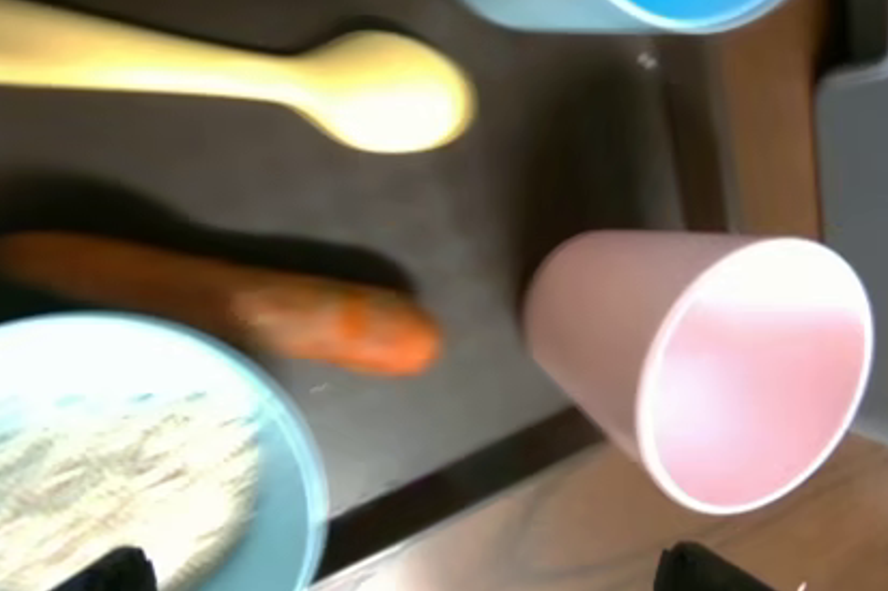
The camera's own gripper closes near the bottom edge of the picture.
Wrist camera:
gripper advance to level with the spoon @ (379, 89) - 148 millimetres
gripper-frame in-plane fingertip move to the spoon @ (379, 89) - 6 millimetres left and 46 millimetres up
